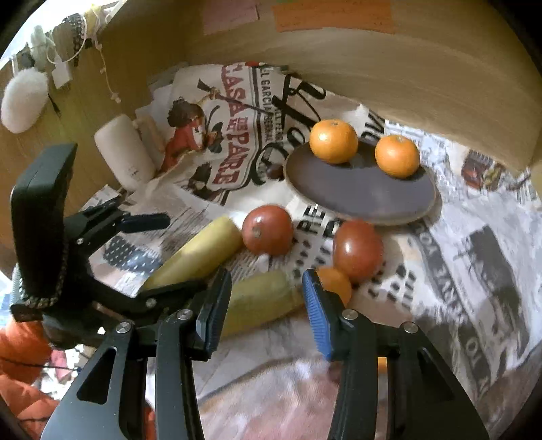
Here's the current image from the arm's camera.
Query: i need the depth for the spot at pixel column 378, row 312
Result: Depth: 13.8 centimetres.
Query: Given 7.7 centimetres, is the spot at pixel column 267, row 248 nearer the camera than that? True or false?
Result: false
Query: The spot at pixel column 434, row 191 and the spot at pixel column 133, row 239: how much farther off is the second one?
Result: 4.2 centimetres, approximately.
Query: How far back from the lens is the spot at pixel column 96, row 144?
Result: Around 27.2 centimetres.
Query: What is the depth value of the spot at pixel column 255, row 124?
Result: The camera is 30.3 centimetres from the spot at pixel column 255, row 124.
